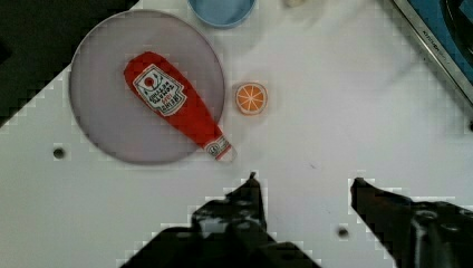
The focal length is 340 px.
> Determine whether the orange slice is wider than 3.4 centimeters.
yep
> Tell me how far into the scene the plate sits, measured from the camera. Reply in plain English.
About 54.8 centimeters from the camera.
